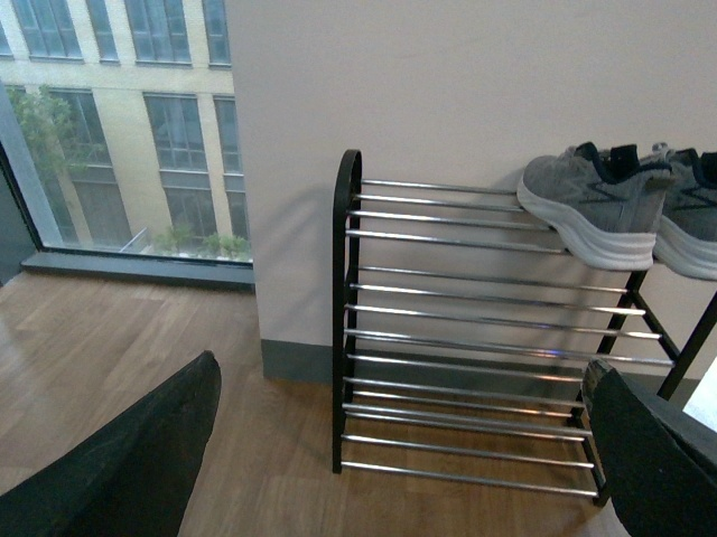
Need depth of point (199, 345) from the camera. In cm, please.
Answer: Point (199, 345) sits about 105.9 cm away.
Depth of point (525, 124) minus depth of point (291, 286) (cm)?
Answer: Just about -20.2 cm.
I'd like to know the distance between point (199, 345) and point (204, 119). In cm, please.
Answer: 57.1 cm
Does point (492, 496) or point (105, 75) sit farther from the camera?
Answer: Point (105, 75), by depth.
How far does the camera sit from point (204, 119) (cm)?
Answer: It's 113.5 cm away.
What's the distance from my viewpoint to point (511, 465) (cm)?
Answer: Maybe 76.1 cm.
